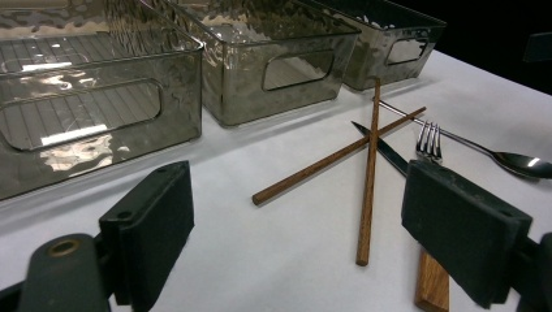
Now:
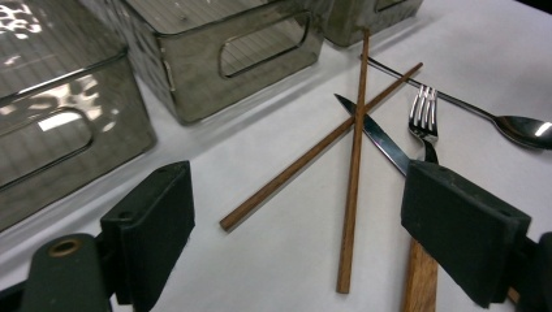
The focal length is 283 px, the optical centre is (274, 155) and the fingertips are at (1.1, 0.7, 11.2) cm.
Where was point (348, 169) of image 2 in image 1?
[365, 173]
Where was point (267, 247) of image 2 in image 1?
[293, 222]
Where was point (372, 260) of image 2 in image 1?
[388, 244]
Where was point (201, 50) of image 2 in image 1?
[251, 62]
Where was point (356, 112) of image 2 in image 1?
[370, 132]
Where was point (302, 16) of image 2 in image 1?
[329, 54]
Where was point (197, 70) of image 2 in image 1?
[246, 79]
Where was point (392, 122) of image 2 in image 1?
[401, 147]
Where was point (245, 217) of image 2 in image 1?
[274, 197]
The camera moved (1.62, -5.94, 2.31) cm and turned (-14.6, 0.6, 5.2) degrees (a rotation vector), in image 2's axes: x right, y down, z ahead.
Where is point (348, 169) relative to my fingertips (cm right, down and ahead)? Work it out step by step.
In image 1: (365, 173)
Lens distortion: small
Corrected for the turn = (365, 173) rotated by (14.6, -0.6, -5.2) degrees = (361, 92)
Shift in y = 92 - 169 = -77 px
Pixels from centre = 92 - 155 = -63 px
Depth = (focal length * move down - pixels from centre * move ahead) / shift = (283 * (-5.94) - (-63) * 2.31) / (-77) = (-1681.02 - (-145.53)) / (-77) = -1535.49 / (-77) = 19.9 cm
Right of the camera = (x - centre x) * depth / focal length = (348 - 274) * 19.9 / 283 = 5.2 cm
Down from the camera = (y - centre y) * depth / focal length = (169 - 155) * 19.9 / 283 = 1.0 cm
Offset = (right, down, depth) - fingertips = (5.2, 1.0, 19.9) - (1.1, 0.7, 11.2) = (4.1, 0.3, 8.7) cm
If I closed now, would that point be between the fingertips? no
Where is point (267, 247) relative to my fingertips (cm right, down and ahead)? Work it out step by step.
In image 1: (293, 222)
Lens distortion: small
Corrected for the turn = (293, 222) rotated by (14.6, -0.6, -5.2) degrees = (292, 147)
Shift in y = 147 - 247 = -100 px
Pixels from centre = 147 - 155 = -8 px
Depth = (focal length * move down - pixels from centre * move ahead) / shift = (283 * (-5.94) - (-8) * 2.31) / (-100) = (-1681.02 - (-18.48)) / (-100) = -1662.54 / (-100) = 16.6 cm
Right of the camera = (x - centre x) * depth / focal length = (267 - 274) * 16.6 / 283 = -0.4 cm
Down from the camera = (y - centre y) * depth / focal length = (247 - 155) * 16.6 / 283 = 5.4 cm
Offset = (right, down, depth) - fingertips = (-0.4, 5.4, 16.6) - (1.1, 0.7, 11.2) = (-1.5, 4.7, 5.4) cm
If I closed now, would that point be between the fingertips? no
